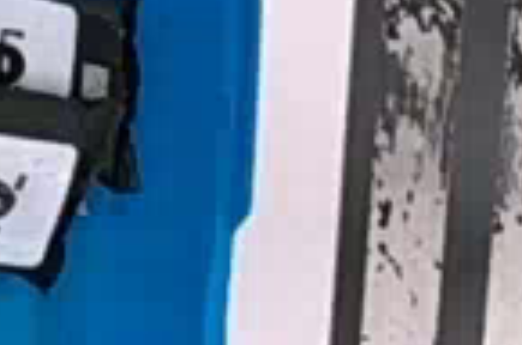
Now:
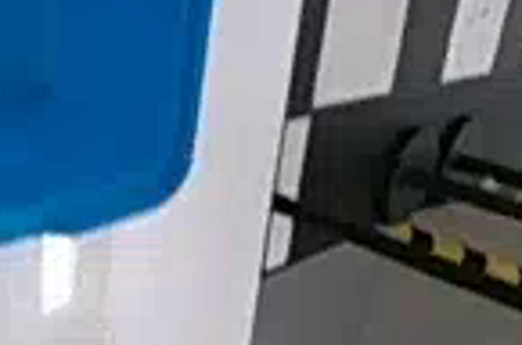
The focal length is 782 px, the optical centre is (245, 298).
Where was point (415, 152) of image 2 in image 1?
out of view
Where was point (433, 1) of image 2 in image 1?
out of view
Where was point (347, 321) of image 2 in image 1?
out of view
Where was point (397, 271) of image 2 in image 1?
out of view
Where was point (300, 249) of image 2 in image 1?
out of view
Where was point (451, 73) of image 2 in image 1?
out of view
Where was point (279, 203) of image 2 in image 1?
out of view
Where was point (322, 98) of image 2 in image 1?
out of view
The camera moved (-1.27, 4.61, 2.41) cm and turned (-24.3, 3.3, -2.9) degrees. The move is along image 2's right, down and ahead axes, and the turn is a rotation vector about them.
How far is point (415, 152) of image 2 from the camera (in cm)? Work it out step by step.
Match in image 1: out of view, so can't triangulate
Depth ≈ 249.1 cm
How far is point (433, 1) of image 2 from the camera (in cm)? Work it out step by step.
Match in image 1: out of view, so can't triangulate
Depth ≈ 224.7 cm
